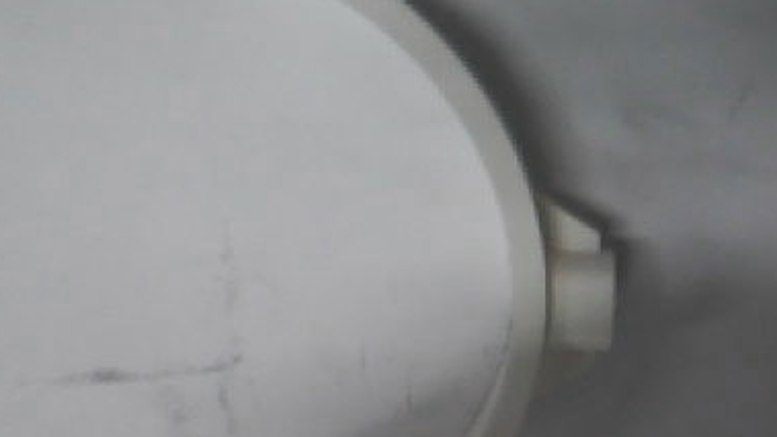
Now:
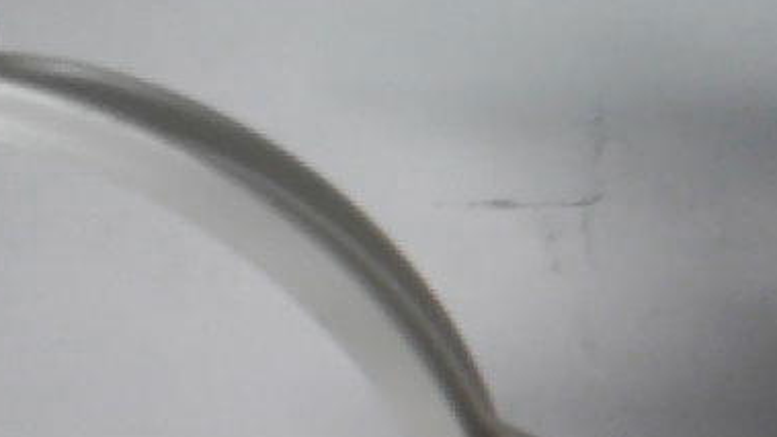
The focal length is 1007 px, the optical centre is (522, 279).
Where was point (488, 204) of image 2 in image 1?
[87, 376]
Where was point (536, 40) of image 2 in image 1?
[123, 153]
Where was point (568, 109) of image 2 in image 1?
[181, 245]
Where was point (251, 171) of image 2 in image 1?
moved
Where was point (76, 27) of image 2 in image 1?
out of view
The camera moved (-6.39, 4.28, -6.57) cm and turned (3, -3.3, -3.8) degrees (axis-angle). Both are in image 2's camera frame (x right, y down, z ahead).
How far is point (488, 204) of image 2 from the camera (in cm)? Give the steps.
Same point in image 1: (87, 376)
Lens distortion: small
Corrected for the turn = (87, 376) rotated by (-3, 3.3, 3.8) degrees = (145, 400)
Disparity in x = 145 - 488 = -343 px
Pixels from centre = 145 - 522 = -377 px
Depth = (focal length * move right - pixels from centre * move ahead) / disparity = (1007 * (-6.39) - (-377) * (-6.57)) / (-343) = (-6434.73 - 2476.89) / (-343) = -8911.62 / (-343) = 26.0 cm
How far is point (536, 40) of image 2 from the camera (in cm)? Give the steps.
Same point in image 1: (123, 153)
Lens distortion: small
Corrected for the turn = (123, 153) rotated by (-3, 3.3, 3.8) degrees = (198, 185)
Disparity in x = 198 - 536 = -338 px
Pixels from centre = 198 - 522 = -324 px
Depth = (focal length * move right - pixels from centre * move ahead) / disparity = (1007 * (-6.39) - (-324) * (-6.57)) / (-338) = (-6434.73 - 2128.68) / (-338) = -8563.41 / (-338) = 25.3 cm
